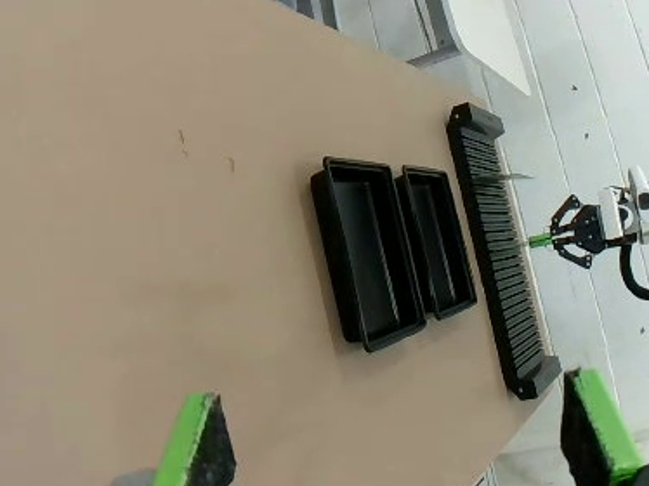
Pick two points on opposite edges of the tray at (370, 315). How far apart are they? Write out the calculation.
True span ≈ 18.7 cm
Edge pixels: (347, 161), (388, 343)
Apparent span = √((388 - 347)² + (343 - 161)²) = 187 px
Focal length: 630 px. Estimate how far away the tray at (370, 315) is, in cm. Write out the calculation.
Depth = focal length · true span / apparent span = 630 · 18.7 / 187 = 63.0 cm
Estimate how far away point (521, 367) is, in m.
0.947
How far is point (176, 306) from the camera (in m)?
0.409
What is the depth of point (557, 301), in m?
2.086
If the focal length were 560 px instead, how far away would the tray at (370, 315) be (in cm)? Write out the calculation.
Depth = focal length · true span / apparent span = 560 · 18.7 / 187 = 56.0 cm
